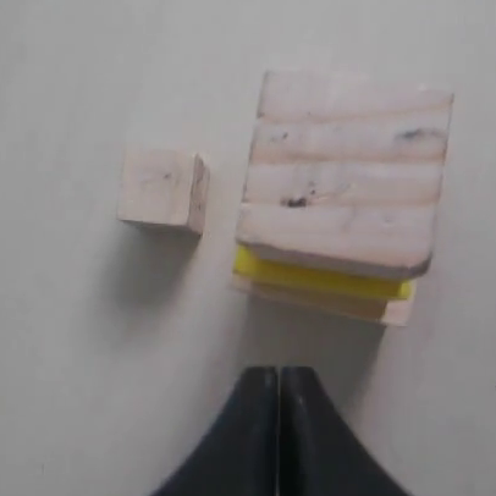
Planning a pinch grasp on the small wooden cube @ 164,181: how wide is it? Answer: about 4.6 cm
